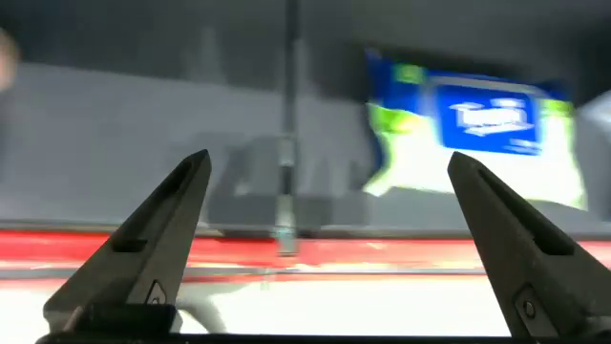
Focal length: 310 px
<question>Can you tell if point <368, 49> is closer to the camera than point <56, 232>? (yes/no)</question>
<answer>No</answer>
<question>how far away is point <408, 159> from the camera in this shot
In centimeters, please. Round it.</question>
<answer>25 centimetres</answer>
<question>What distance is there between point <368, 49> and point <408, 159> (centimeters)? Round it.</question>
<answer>14 centimetres</answer>
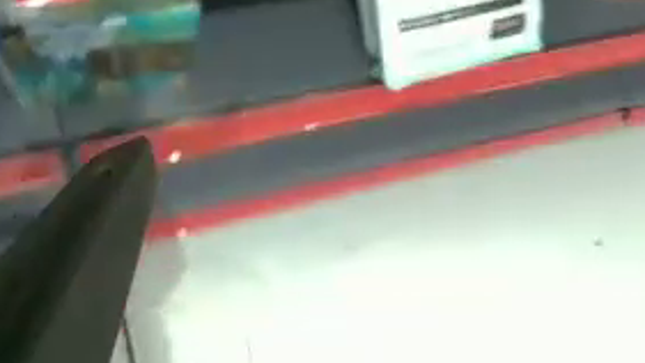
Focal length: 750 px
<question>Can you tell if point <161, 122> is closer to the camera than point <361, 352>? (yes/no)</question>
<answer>Yes</answer>
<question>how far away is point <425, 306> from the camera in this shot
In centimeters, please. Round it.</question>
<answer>122 centimetres</answer>
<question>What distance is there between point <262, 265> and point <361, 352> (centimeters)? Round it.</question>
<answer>21 centimetres</answer>
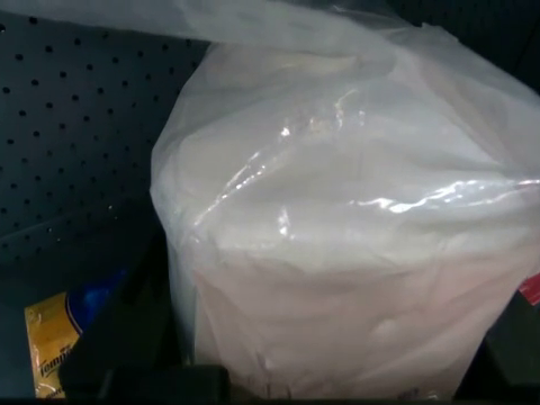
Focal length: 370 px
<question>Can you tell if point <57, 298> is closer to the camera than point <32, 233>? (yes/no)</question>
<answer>Yes</answer>
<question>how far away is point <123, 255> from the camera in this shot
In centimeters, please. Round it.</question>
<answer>44 centimetres</answer>
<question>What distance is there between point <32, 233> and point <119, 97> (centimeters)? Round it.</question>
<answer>20 centimetres</answer>
